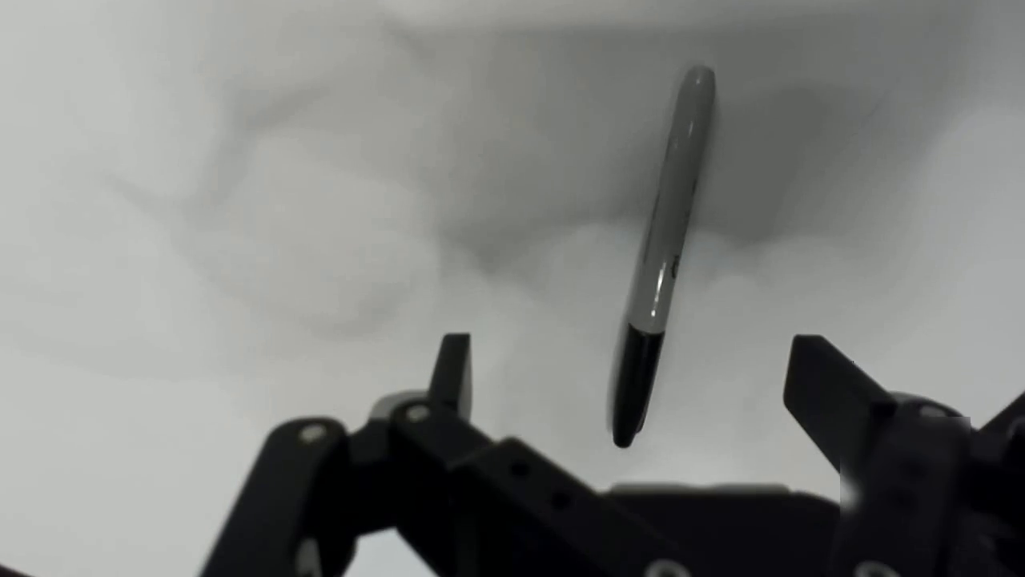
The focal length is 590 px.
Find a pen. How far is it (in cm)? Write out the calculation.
Location: (672, 216)
Opposite edges: (616, 446), (704, 66)
Size in the image = sqrt((704 - 616)^2 + (446 - 66)^2) = 390 px
Real size: about 14.2 cm
Distance from the camera = focal length * real size / size in the image = 590 * 14.2 / 390 = 21.5 cm
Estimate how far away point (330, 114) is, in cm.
19.2
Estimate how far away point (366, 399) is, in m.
0.234
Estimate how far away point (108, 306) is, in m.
0.220
